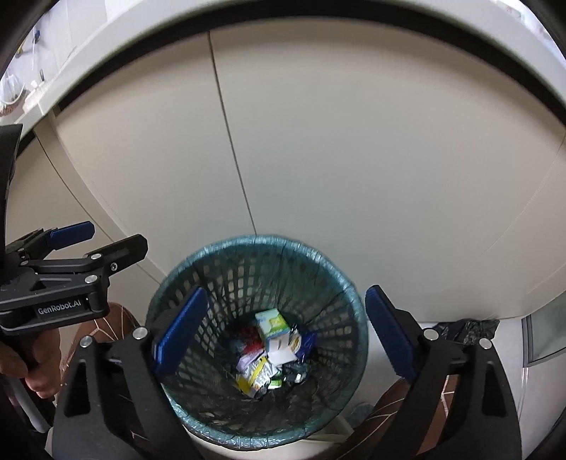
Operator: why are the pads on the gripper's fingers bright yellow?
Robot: they're not yellow, they're blue
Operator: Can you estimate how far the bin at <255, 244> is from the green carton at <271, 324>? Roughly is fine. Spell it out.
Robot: Nineteen centimetres.
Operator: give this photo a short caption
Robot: gripper over a mesh basket of trash
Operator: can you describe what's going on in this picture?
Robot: a black gripper with blue pads on its fingers is held over a round, dark teal mesh basket. there's a small pile of colorful packaging and wrappers at the bottom. behind it are plain off-white panels under a pale countertop.
